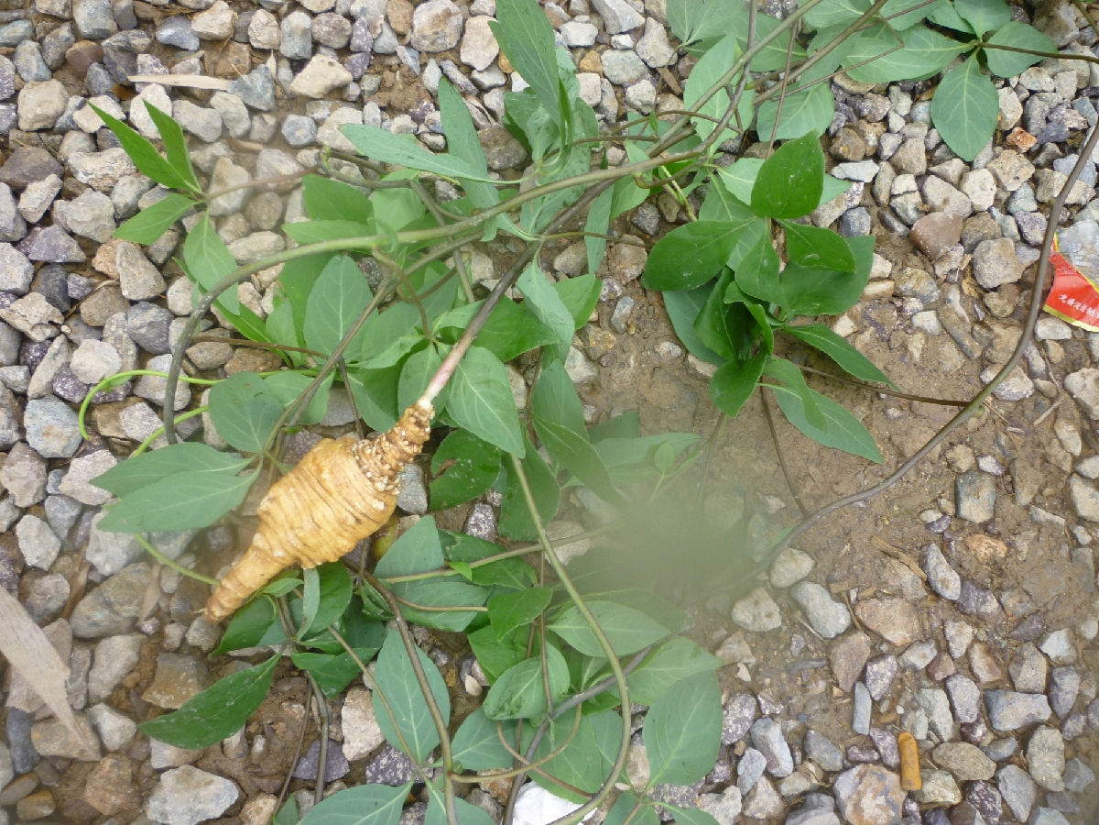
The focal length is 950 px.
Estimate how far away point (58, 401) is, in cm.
46.5
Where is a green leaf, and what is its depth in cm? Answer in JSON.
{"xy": [178, 502], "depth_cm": 40.5}
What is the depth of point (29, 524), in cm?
45.1
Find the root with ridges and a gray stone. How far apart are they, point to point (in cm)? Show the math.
Root with ridges: at (324, 506), depth ≈ 42.3 cm
Gray stone: at (112, 604), depth ≈ 45.3 cm
Gap across the image ≈ 11.9 cm
Depth gap = 45.3 - 42.3 = 3.0 cm
Distance = √(gap across the image² + depth gap²) = √(11.9² + 3.0²) = 12.3 cm
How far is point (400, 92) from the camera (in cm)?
51.9
